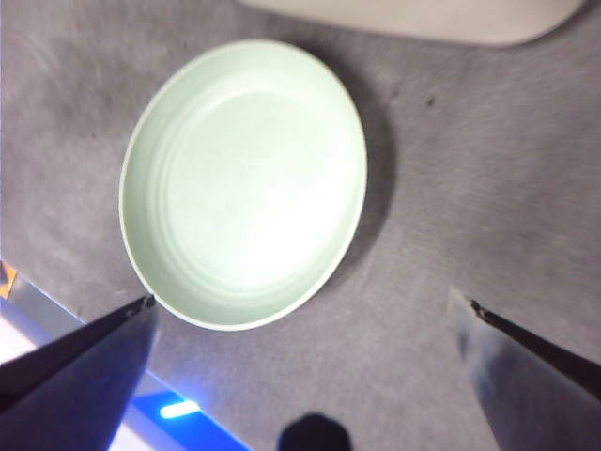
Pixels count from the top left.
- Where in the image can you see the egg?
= not visible
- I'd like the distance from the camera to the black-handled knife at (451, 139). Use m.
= no black-handled knife in view
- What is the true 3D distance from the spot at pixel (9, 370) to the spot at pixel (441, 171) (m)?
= 0.232
